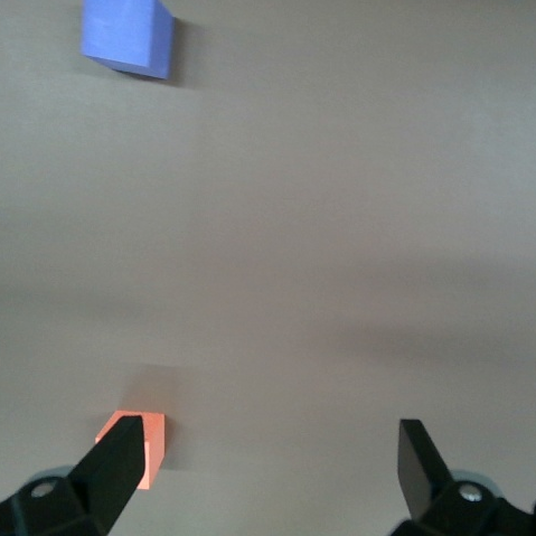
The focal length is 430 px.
What sign is the orange block near (154, 450)'s horizontal offset from centre if rightward counts as positive, positive or negative?
negative
Would you be wrong to say the orange block near (154, 450) is in neither the centre nor the right of the picture?
no
Of the two upright gridlines in a rule-of-thirds overlay, which one, right or left, is more distant from the purple block near (124, 34)?
right
